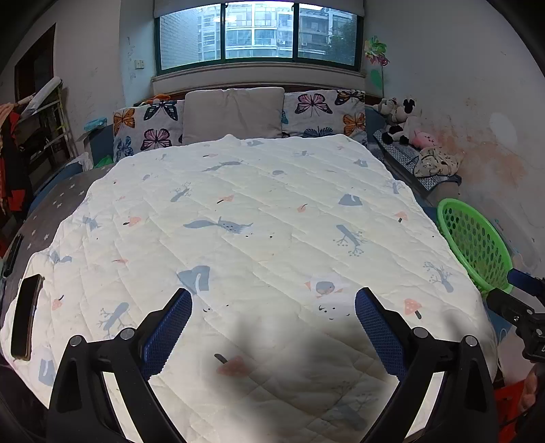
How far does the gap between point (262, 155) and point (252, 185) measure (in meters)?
0.15

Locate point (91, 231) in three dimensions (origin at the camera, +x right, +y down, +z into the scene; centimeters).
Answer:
(-34.2, 0.0, 28.8)

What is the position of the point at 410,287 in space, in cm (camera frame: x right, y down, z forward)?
(17.7, 7.0, 21.7)

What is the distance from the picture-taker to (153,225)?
0.30m

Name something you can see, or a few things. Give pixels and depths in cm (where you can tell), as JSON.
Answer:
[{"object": "dark phone", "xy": [26, 315]}, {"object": "white patterned quilt", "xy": [255, 222], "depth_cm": 30.6}, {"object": "beige cushion", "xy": [233, 114], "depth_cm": 101.8}]

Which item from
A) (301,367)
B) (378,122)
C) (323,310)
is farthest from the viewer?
(378,122)

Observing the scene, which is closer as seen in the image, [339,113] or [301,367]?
[301,367]

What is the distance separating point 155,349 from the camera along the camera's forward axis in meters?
0.07

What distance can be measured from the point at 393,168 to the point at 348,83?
3.625ft

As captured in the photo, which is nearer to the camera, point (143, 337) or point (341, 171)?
point (143, 337)

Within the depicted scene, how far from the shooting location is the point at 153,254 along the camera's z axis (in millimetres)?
258

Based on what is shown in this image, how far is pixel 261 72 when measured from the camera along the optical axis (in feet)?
4.86

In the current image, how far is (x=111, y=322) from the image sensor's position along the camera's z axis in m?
0.18

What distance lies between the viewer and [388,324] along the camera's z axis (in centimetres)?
7.3

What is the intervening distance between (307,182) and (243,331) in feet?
0.97

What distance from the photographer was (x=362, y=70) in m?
1.50

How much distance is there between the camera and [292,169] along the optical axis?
43.1 centimetres

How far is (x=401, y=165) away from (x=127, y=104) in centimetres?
193.4
